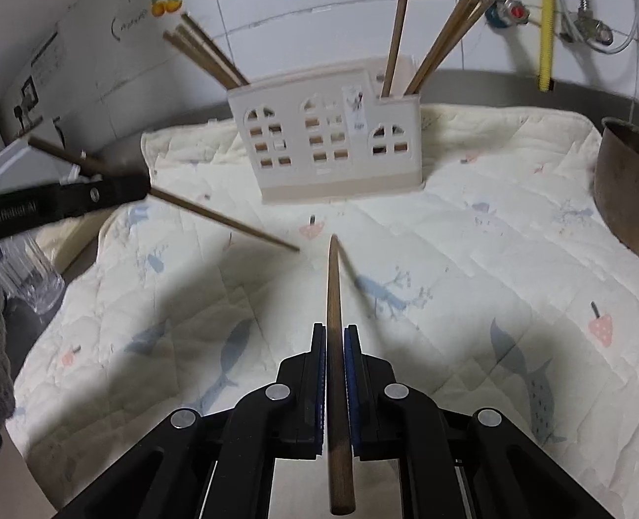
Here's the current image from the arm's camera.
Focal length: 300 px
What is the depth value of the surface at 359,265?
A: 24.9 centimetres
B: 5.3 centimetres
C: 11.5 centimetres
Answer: A
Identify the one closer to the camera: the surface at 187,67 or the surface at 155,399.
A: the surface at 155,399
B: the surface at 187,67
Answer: A
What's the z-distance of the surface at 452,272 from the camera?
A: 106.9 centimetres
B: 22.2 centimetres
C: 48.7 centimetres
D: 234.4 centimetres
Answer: B
